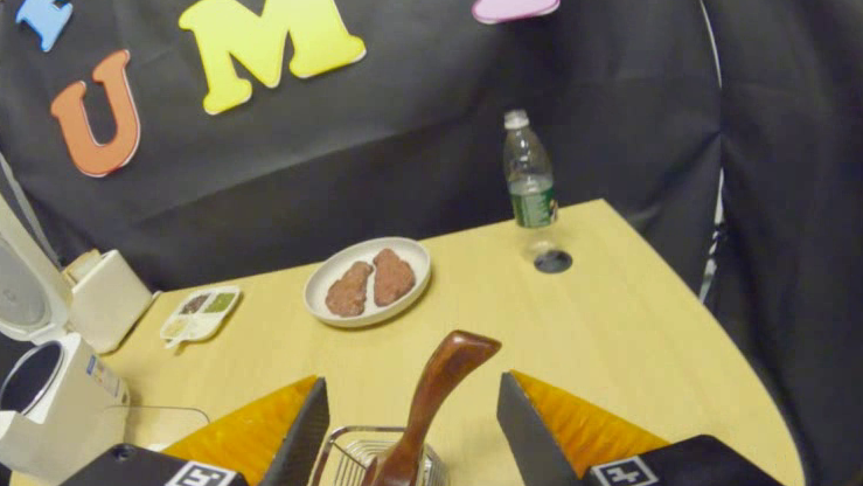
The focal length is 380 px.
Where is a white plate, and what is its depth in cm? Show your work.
Position in the image: (416, 255)
Endpoints: (306, 303), (429, 262)
Size in the image = sqrt((429 - 306)^2 + (303 - 262)^2) = 130 px
True size ≈ 20.0 cm
Distance from the camera = focal length * true size / size in the image = 380 * 20.0 / 130 = 58.5 cm
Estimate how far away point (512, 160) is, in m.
0.451
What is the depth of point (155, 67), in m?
0.619
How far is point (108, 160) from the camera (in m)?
0.693
